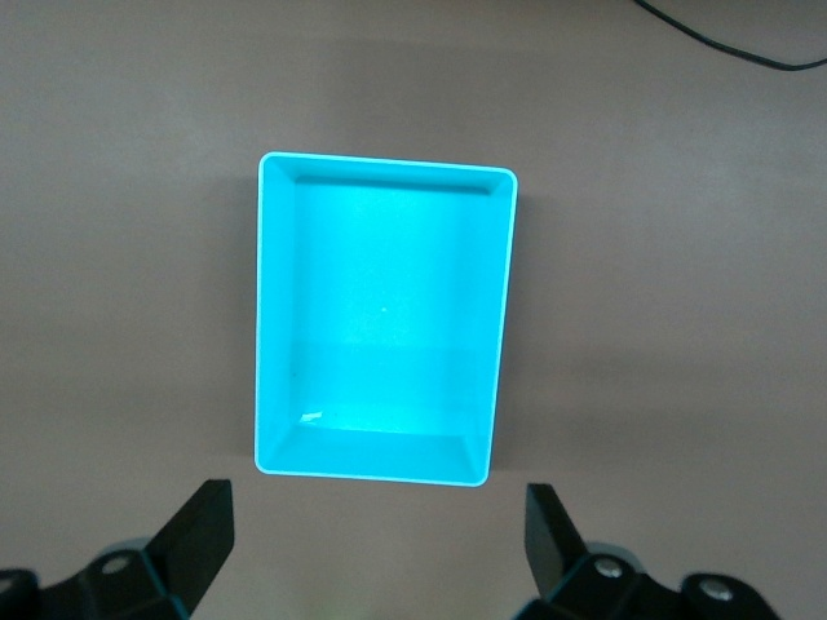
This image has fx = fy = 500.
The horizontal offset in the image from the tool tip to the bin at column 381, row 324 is 26 mm to the left.
